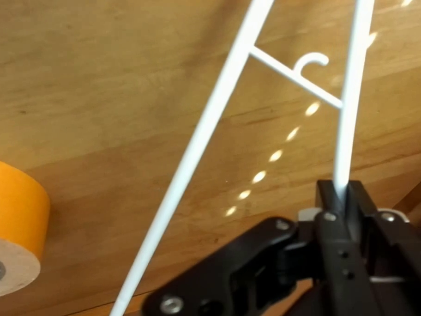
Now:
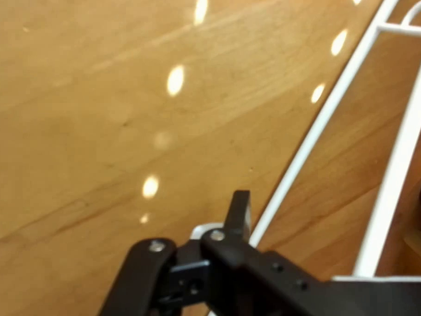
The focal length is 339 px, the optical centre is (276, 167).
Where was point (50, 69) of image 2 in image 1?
[300, 22]
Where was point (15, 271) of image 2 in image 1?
[214, 141]
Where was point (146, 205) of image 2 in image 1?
[303, 120]
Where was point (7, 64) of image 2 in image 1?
[280, 15]
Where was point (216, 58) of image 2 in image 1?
[401, 31]
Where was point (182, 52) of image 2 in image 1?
[382, 23]
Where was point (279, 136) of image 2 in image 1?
[409, 92]
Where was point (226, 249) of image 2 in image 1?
on the gripper
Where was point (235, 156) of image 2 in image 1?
[373, 100]
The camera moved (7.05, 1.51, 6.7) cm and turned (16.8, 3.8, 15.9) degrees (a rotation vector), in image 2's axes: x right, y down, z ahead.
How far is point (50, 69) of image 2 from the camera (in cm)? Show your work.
Match in image 1: (300, 22)
Lens distortion: small
Without the rotation = (300, 22) rotated by (-16.8, -3.8, -15.9) degrees = (252, 130)
Disparity in x = 252 - 50 = 202 px
Pixels from centre = 252 - 276 = -24 px
Depth = (focal length · move right - pixels from centre · move ahead) / disparity = (339 · 7.05 - (-24) · 6.7) / 202 = (2389.95 - (-160.8)) / 202 = 2550.75 / 202 = 12.6 cm
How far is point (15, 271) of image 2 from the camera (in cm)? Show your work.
Match in image 1: (214, 141)
Lens distortion: small
Without the rotation = (214, 141) rotated by (-16.8, -3.8, -15.9) degrees = (198, 263)
Disparity in x = 198 - 15 = 183 px
Pixels from centre = 198 - 276 = -78 px
Depth = (focal length · move right - pixels from centre · move ahead) / disparity = (339 · 7.05 - (-78) · 6.7) / 183 = (2389.95 - (-522.6)) / 183 = 2912.55 / 183 = 15.9 cm
